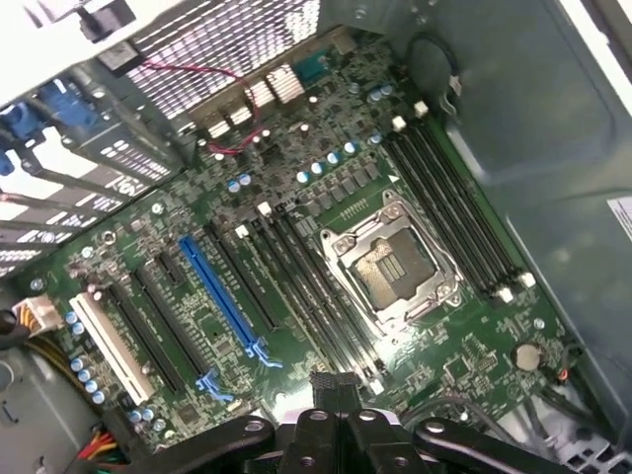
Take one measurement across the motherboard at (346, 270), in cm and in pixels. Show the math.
Real size ≈ 31.1 cm
Opposite edges: (126, 413), (476, 187)
Size in pixels = √((476 - 126)² + (413 - 187)²) = 417 px
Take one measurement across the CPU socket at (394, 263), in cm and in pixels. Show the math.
Real size ≈ 7.6 cm
Opposite edges: (351, 297), (431, 235)
Size in pixels = √((431 - 351)² + (297 - 235)²) = 101 px
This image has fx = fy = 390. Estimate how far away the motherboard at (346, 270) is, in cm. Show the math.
Depth = focal length × real size / size in pixels = 390 × 31.1 / 417 = 29.1 cm
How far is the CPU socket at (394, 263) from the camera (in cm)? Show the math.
Depth = focal length × real size / size in pixels = 390 × 7.6 / 101 = 29.3 cm
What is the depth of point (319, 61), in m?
0.289
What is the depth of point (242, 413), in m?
0.286
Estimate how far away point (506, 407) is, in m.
0.300
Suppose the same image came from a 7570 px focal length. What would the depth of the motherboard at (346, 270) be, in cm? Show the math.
Depth = focal length × real size / size in pixels = 7570 × 31.1 / 417 = 564.6 cm
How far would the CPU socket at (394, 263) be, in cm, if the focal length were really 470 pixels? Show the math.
Depth = focal length × real size / size in pixels = 470 × 7.6 / 101 = 35.4 cm
